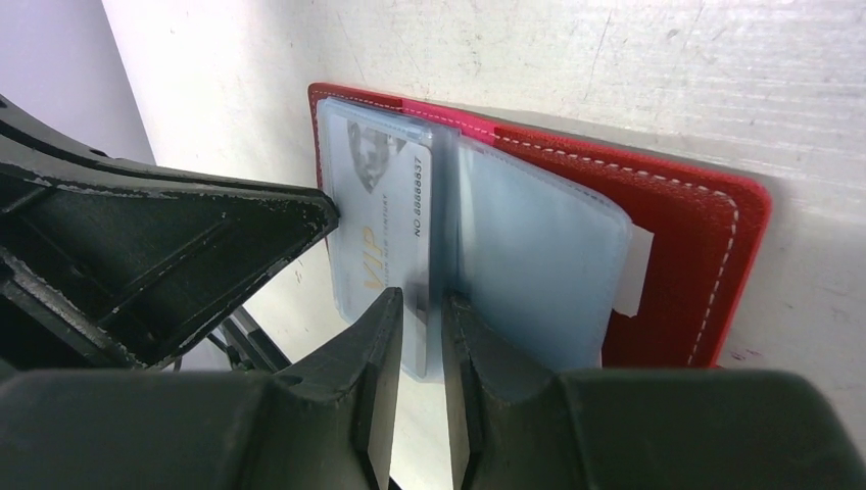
<question>In the picture, would the VIP card at x=384, y=203 be moved right or left to get to the red cover at x=674, y=235?</question>
<answer>right</answer>
<question>Would getting the VIP card at x=384, y=203 to the red cover at x=674, y=235 involve moving it closer to the camera or farther from the camera?</question>
<answer>closer</answer>
